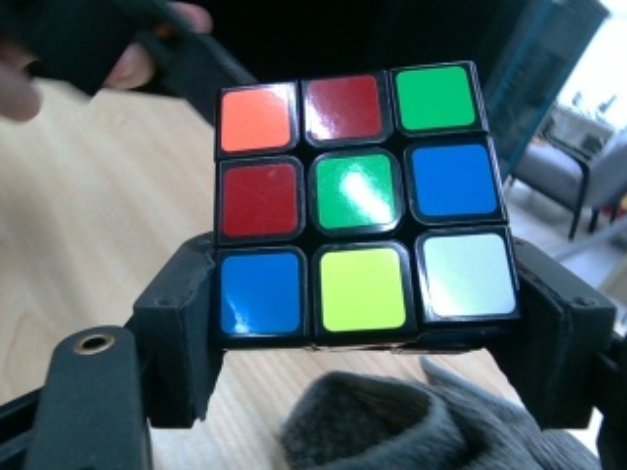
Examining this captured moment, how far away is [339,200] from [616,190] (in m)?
3.392

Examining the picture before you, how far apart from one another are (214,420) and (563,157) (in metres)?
3.125

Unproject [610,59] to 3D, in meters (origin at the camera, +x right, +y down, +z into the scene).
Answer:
(2.604, -1.539, 3.671)

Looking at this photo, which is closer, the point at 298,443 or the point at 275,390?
the point at 298,443

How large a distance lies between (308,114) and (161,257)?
19.9cm

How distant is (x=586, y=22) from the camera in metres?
1.479

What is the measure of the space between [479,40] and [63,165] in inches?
47.64

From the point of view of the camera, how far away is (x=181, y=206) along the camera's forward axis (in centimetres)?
32.2

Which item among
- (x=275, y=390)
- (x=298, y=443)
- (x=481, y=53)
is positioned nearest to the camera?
(x=298, y=443)

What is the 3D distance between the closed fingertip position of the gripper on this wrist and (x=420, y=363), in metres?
0.171

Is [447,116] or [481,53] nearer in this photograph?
[447,116]

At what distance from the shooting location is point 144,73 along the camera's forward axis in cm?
17.9

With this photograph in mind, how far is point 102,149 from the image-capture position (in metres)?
0.356

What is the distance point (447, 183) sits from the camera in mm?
84

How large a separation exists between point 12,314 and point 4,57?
4.35 inches

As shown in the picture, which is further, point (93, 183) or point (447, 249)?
point (93, 183)

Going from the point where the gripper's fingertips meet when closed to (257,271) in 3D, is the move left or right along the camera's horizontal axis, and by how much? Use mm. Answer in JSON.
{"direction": "left", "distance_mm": 21}

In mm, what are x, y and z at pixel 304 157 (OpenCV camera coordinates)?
(-2, -16, 90)

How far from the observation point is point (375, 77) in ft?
0.303

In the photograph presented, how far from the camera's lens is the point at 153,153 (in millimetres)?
381

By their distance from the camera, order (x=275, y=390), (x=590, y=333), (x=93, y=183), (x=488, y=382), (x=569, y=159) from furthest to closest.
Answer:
(x=569, y=159)
(x=93, y=183)
(x=488, y=382)
(x=275, y=390)
(x=590, y=333)

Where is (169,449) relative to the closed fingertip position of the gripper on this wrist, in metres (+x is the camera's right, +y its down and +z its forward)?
(-0.067, 0.078, 0.055)

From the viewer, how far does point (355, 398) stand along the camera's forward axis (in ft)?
0.547

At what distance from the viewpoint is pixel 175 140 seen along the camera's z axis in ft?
1.383

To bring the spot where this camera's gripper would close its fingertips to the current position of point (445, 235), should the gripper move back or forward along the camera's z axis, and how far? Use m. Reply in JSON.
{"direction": "back", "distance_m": 0.032}

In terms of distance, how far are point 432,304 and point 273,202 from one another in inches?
1.46

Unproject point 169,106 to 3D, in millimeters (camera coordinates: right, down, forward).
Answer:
(-168, -150, 499)
